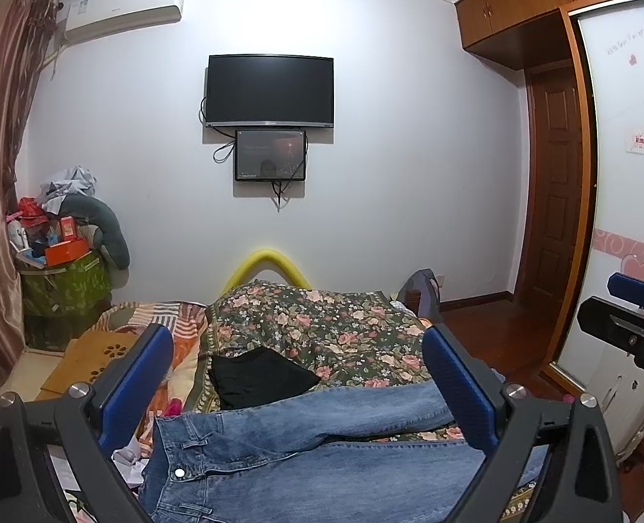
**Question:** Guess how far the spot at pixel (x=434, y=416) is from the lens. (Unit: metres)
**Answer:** Around 0.528 metres

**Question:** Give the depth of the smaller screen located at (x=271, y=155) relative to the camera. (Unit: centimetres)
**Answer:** Around 159.2 centimetres

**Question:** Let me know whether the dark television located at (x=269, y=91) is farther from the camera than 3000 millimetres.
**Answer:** No

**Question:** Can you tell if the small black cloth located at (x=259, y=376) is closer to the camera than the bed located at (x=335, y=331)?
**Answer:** Yes

